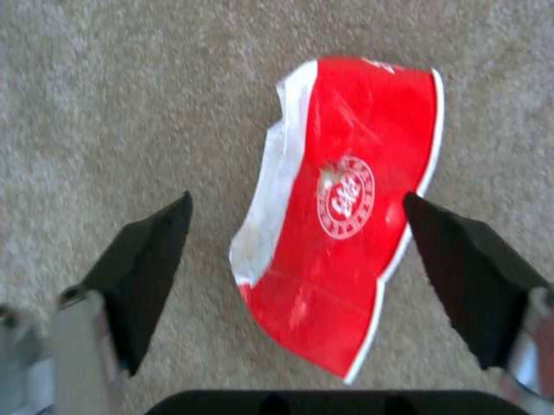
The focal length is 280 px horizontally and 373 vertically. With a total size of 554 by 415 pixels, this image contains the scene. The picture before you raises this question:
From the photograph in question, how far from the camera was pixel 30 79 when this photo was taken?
216mm

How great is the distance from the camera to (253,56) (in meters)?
0.20

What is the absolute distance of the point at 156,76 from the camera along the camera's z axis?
20.9 cm

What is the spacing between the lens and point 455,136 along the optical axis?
196mm

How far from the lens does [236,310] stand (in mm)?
216

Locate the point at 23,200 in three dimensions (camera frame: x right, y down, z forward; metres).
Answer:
(-0.205, -0.004, 0.223)

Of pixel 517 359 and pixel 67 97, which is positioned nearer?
pixel 517 359

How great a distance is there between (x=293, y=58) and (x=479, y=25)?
129 millimetres

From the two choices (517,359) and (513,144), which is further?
(513,144)

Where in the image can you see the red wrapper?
(346, 219)

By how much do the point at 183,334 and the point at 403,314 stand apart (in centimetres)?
16.8

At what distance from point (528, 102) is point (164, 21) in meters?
0.26

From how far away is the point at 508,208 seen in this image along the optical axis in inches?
7.75

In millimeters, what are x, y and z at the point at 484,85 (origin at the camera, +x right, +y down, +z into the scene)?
(144, -64, 192)

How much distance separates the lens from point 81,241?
0.22 metres

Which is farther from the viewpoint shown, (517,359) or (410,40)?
(410,40)

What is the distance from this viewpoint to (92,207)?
219 millimetres

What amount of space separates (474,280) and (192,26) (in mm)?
208
